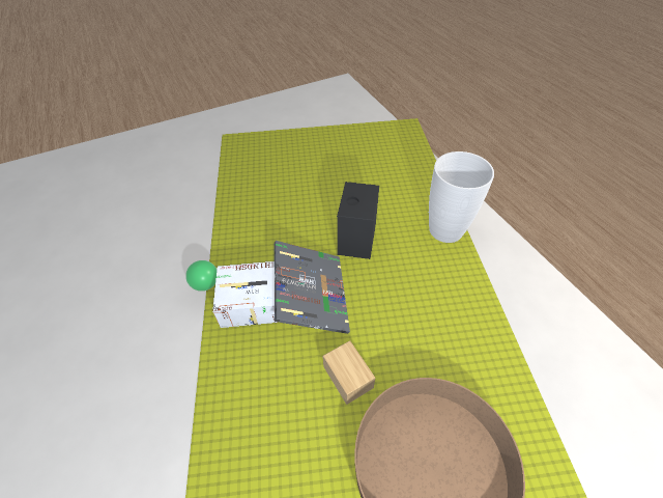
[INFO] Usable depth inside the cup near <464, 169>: 11cm
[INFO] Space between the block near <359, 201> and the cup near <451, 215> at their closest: 7cm
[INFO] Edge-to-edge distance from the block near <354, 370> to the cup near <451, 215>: 21cm
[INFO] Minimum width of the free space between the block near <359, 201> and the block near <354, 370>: 14cm
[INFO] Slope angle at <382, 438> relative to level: 0°
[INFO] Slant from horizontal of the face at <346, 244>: 90°
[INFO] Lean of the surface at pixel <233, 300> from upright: 90°
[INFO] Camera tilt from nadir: 40°
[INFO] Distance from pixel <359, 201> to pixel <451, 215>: 12cm
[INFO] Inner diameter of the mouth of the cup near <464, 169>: 7cm
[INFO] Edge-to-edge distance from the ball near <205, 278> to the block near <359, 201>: 16cm
